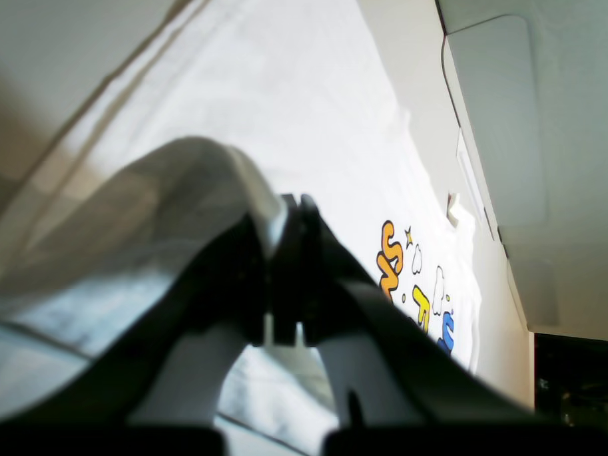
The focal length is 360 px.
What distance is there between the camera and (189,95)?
172 millimetres

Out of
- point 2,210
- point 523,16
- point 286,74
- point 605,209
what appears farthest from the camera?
point 605,209

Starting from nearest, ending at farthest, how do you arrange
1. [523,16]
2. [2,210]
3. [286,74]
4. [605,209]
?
[2,210] → [286,74] → [523,16] → [605,209]

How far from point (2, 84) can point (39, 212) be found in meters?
0.044

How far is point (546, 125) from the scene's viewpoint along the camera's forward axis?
585mm

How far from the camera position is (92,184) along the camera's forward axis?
13.4 centimetres

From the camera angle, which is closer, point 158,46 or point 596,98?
point 158,46

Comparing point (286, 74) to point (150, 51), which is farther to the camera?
point (286, 74)

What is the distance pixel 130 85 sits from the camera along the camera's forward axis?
0.489 ft

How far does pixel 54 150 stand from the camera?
127mm

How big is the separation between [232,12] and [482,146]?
57.1cm

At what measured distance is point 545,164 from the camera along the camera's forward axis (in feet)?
2.110

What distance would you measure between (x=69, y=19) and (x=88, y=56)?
1.3 cm

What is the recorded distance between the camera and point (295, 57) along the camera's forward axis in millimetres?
242

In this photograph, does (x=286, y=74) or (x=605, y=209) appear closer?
(x=286, y=74)

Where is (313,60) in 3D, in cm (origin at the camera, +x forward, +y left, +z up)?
(26.0, -0.7, 11.9)

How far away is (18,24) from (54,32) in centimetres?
1.1

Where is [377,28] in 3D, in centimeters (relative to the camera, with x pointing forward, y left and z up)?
(34.6, -6.8, 18.7)

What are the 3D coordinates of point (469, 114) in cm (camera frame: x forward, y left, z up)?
(60.8, -26.6, 18.3)

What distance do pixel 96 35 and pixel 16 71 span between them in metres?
0.035

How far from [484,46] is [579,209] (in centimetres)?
38.1

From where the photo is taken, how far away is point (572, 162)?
2.047 feet

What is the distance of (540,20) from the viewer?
0.476 m
